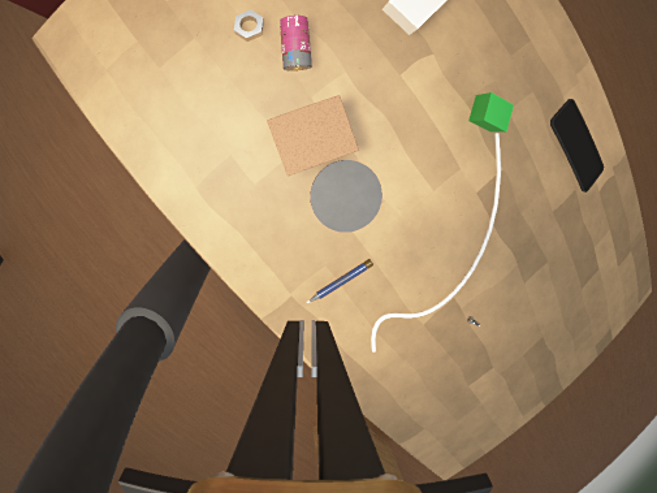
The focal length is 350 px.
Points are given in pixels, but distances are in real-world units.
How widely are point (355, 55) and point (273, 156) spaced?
161 mm

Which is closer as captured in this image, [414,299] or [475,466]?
[414,299]

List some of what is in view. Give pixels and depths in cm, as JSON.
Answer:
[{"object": "block", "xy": [491, 112], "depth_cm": 38.8}, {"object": "battery", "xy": [295, 43], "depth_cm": 34.0}, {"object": "pen", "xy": [342, 280], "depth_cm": 45.4}, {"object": "nut", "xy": [245, 18], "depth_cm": 34.2}, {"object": "box", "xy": [312, 135], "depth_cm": 34.8}, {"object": "coaster", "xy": [346, 195], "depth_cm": 42.9}]

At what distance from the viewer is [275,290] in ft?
1.496

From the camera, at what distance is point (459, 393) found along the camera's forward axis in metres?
0.567

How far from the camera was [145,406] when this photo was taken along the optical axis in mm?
1368

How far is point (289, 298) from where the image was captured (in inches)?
18.20

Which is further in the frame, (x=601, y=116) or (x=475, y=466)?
(x=475, y=466)

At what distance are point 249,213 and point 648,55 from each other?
2.382 meters

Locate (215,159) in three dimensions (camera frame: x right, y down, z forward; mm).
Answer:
(-135, -104, 396)

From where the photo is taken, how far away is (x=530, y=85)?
0.423m

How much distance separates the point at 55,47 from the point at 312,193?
411mm

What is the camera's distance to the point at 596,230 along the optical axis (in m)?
0.517

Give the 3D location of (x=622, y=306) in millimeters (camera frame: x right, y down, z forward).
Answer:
(666, 142, 594)

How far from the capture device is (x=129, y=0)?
12.41 inches

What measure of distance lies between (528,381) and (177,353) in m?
1.254

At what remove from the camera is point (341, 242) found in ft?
1.475
